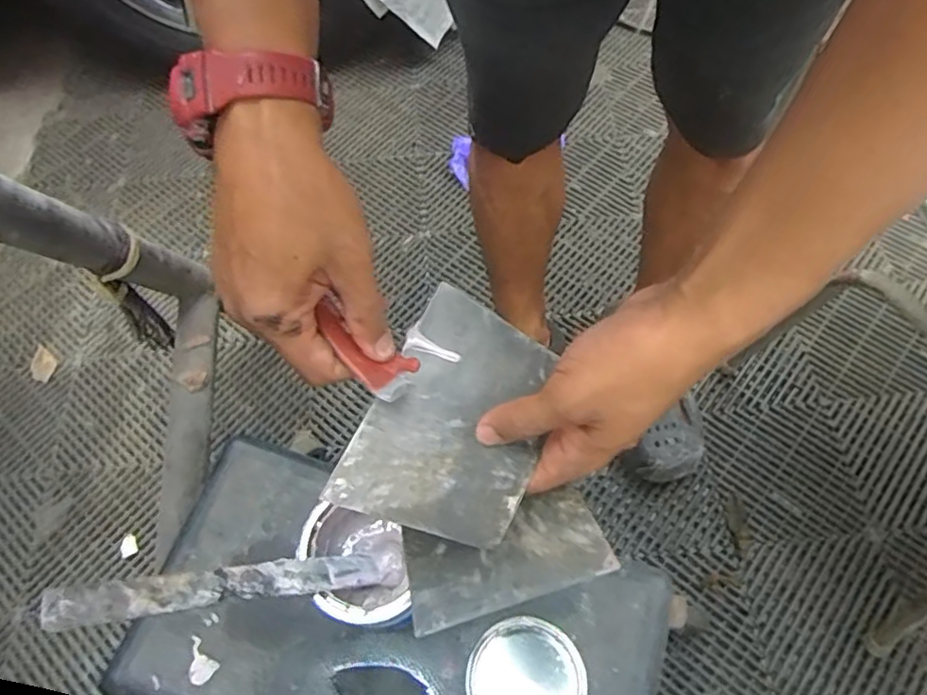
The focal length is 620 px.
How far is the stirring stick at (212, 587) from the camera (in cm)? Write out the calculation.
Edge pixels: (39, 612), (380, 563)
Actual size: about 23.5 cm
Size in the image = sqrt((380 - 39)^2 + (612 - 563)^2) = 345 px
Depth = focal length * actual size / size in the image = 620 * 23.5 / 345 = 42.2 cm
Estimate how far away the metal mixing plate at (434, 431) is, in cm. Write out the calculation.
Edge pixels: (480, 301), (372, 516)
Actual size: about 13.8 cm
Size in the image = sqrt((480 - 372)^2 + (516 - 301)^2) = 241 px
Depth = focal length * actual size / size in the image = 620 * 13.8 / 241 = 35.5 cm
